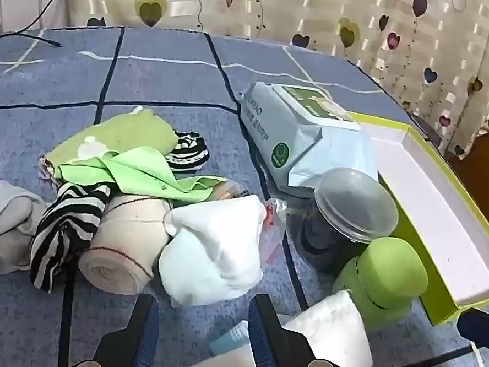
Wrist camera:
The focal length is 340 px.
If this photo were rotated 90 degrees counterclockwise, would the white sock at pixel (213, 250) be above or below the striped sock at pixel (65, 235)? Above.
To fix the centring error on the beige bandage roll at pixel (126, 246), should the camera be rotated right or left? Left.
